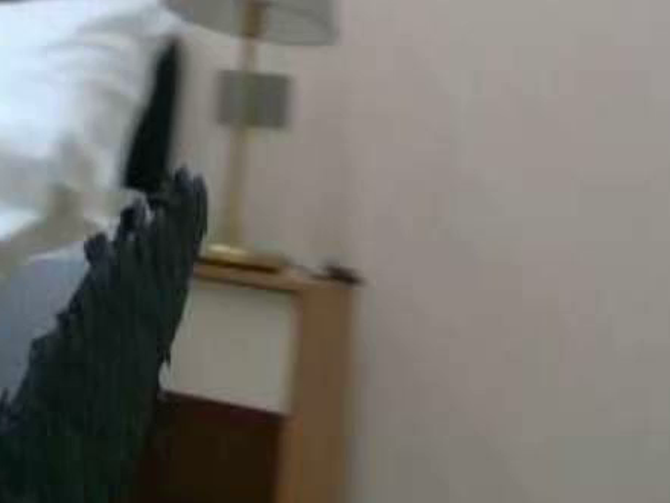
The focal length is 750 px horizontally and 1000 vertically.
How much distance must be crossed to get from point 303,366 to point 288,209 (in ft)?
1.51

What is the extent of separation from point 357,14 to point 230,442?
0.74 m

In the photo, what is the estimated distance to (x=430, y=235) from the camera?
1.57m

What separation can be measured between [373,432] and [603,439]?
476 mm

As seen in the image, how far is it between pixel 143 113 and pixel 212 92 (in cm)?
15.1

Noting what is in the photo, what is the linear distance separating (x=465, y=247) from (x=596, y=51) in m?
0.41

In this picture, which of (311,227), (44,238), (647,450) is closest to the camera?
(44,238)

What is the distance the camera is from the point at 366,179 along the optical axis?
1623mm

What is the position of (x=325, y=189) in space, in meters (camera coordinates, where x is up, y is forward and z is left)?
(0.104, 1.652, 0.015)

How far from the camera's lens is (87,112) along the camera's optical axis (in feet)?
5.05

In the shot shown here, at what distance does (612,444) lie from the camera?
1.43 meters

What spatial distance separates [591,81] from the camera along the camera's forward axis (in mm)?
1470

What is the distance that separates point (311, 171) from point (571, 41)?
0.60m

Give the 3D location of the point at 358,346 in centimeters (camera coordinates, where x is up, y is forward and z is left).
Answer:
(-15.1, 160.4, -5.7)

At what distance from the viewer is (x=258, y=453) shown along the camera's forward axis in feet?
5.06

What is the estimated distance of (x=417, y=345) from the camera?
1564 mm

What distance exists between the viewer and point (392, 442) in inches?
61.75

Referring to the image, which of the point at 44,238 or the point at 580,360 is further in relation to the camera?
the point at 580,360

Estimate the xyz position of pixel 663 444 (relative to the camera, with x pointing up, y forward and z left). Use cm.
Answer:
(-28.9, 139.9, -65.2)

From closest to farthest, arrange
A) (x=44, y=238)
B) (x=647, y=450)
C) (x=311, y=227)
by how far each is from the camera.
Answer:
(x=44, y=238)
(x=647, y=450)
(x=311, y=227)

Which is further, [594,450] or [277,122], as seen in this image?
[277,122]

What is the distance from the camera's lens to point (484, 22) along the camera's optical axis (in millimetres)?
1550

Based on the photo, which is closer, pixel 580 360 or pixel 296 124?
pixel 580 360
